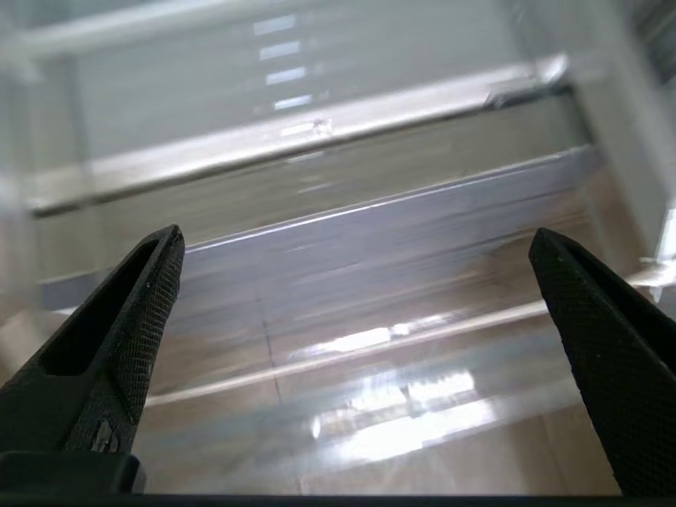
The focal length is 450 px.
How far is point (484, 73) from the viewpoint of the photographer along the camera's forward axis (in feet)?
1.295

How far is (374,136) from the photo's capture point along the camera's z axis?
39.5 centimetres

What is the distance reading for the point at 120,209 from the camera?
412 millimetres

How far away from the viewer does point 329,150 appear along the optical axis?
41.0 centimetres

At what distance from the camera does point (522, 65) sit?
397 mm

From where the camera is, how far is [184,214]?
39.7 centimetres

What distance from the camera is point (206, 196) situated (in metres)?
0.405

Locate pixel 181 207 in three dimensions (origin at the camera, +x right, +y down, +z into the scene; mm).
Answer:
(-141, -41, 403)

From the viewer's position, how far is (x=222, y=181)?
40.9 cm
